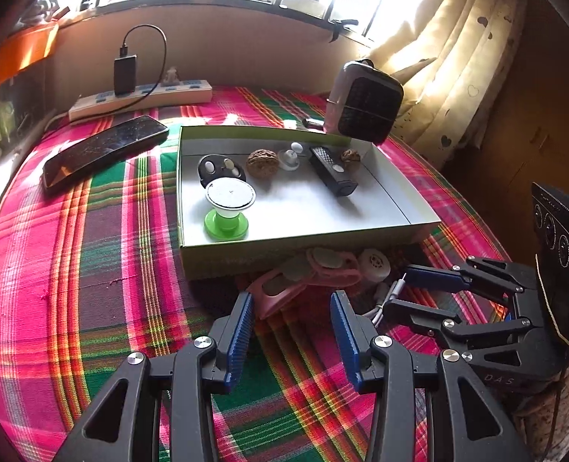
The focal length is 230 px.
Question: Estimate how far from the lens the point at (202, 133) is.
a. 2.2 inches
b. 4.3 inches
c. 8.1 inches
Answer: c

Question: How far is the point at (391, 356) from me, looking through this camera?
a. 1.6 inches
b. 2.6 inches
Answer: b

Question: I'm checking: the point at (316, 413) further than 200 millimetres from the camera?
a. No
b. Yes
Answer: a

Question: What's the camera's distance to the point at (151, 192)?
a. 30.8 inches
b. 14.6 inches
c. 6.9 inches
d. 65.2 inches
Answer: c

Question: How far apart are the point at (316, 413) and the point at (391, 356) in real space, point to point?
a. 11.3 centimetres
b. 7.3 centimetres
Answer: b

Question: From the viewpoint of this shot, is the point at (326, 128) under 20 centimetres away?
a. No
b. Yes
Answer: a

